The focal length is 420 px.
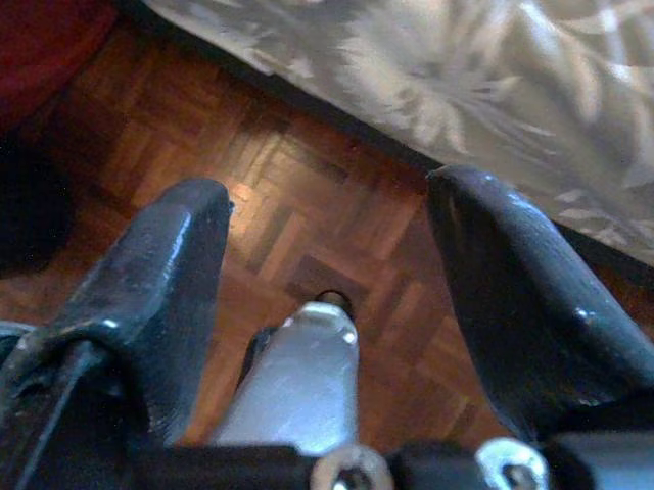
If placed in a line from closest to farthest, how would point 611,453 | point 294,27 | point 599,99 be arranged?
1. point 611,453
2. point 599,99
3. point 294,27

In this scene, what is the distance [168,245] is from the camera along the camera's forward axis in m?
0.064

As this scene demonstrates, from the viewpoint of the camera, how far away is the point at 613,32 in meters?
0.277

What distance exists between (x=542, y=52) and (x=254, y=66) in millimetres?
338

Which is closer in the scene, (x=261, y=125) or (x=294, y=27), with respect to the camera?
(x=294, y=27)

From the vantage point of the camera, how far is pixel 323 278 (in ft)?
2.246

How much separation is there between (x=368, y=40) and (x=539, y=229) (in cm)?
32.0

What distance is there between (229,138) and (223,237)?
63.5 cm

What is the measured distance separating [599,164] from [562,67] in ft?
0.336

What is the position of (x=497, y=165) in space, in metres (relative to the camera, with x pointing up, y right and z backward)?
(0.079, 0.178, -0.421)

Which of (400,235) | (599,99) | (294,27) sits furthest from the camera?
(400,235)

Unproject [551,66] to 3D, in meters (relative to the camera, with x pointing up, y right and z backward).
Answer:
(0.127, 0.164, -0.293)

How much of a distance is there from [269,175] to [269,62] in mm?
237

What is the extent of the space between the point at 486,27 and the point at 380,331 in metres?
0.490

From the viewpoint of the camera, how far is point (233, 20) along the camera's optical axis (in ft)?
1.412

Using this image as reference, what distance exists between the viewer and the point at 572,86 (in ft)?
0.971

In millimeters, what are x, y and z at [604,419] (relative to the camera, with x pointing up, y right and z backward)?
(-24, 39, -56)

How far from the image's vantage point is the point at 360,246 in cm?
68.0

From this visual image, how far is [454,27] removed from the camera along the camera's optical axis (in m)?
0.298

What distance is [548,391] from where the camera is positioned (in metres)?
0.061

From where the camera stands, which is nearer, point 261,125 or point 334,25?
point 334,25

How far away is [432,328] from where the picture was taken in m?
0.672

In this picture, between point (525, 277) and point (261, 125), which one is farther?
point (261, 125)
